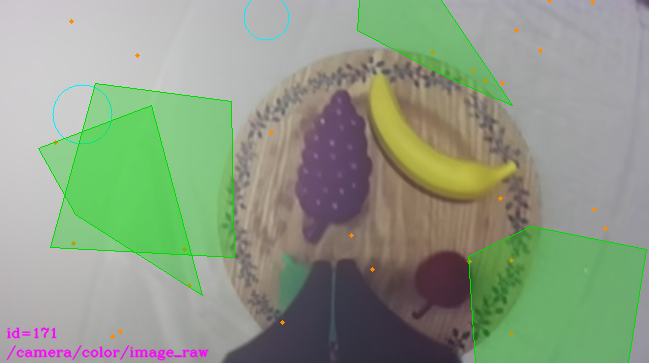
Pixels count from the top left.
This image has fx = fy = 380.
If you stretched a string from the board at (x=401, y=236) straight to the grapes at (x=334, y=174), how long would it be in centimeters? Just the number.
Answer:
8.8
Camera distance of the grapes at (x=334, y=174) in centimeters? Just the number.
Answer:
33.6
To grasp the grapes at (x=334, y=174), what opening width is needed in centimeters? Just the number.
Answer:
6.5
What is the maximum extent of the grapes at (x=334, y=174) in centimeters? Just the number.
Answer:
13.2
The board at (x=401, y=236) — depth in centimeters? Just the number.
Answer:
35.0
